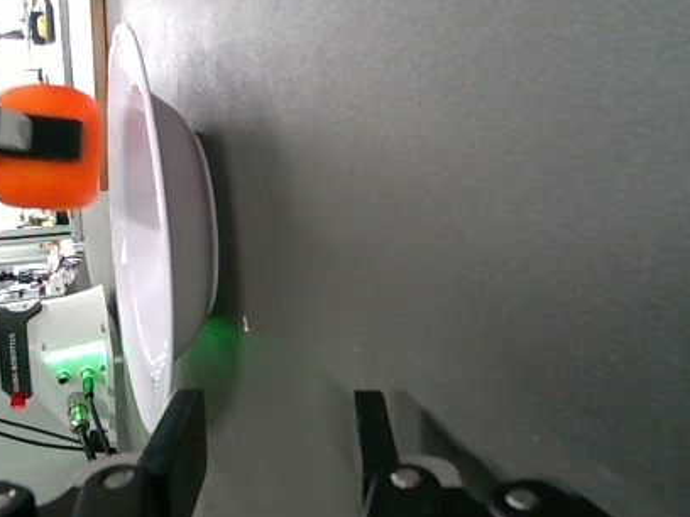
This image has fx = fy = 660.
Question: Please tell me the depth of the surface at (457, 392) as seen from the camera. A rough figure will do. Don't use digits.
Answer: One hundred forty-three millimetres.

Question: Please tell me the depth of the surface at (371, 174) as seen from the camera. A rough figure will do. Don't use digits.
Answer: One hundred sixty-eight millimetres.

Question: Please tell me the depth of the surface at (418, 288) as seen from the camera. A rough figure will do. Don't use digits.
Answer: One hundred fifty-three millimetres.

